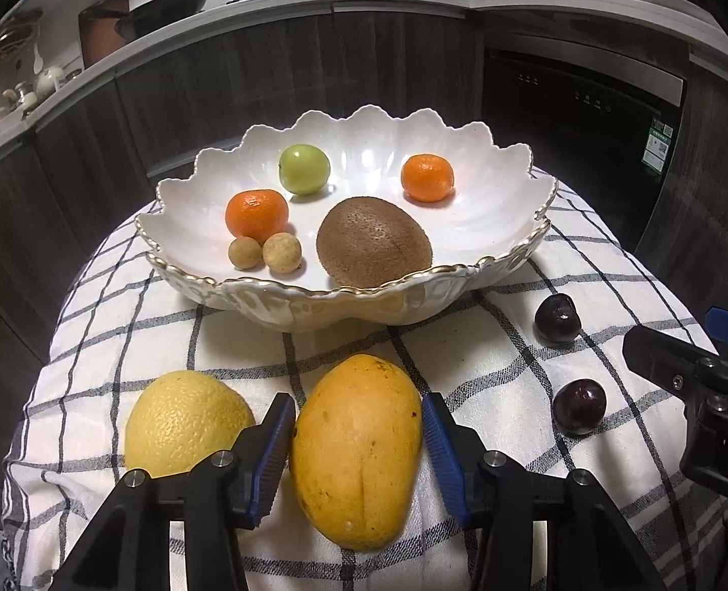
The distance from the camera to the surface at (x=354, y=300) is 11.0 cm.
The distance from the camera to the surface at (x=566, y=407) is 11.5 cm.
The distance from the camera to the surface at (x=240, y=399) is 11.0 cm.
